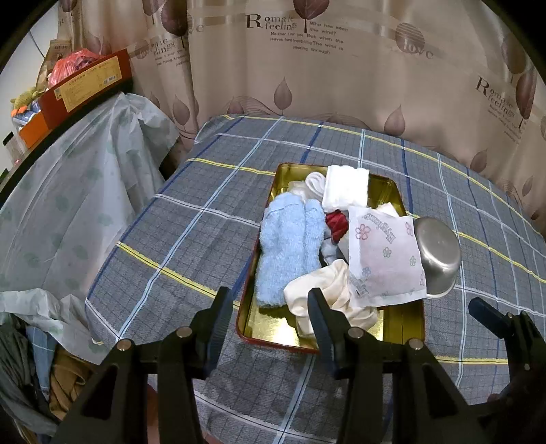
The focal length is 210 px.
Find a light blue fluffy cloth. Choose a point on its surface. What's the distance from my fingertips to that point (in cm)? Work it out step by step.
Where the fingertips would meet: at (269, 290), depth ~ 13.1 cm
Light blue fluffy cloth: at (292, 225), depth ~ 19.0 cm
Forward = object depth - fingertip depth = 19.0 - 13.1 = 5.9 cm
Right of the fingertips ~ 2.2 cm
Down from the fingertips ~ -4.3 cm
Total distance = sqrt(forward**2 + right**2 + down**2) = sqrt(5.9**2 + 2.2**2 + (-4.3)**2) = 7.6 cm
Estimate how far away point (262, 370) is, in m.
0.176
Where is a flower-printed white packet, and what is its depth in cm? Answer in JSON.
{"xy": [387, 273], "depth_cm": 15.3}
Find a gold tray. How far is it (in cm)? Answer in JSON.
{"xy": [272, 327], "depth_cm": 20.2}
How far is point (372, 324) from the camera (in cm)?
17.3
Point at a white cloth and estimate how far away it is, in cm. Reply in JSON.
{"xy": [345, 188], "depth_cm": 19.6}
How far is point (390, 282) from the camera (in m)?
0.153
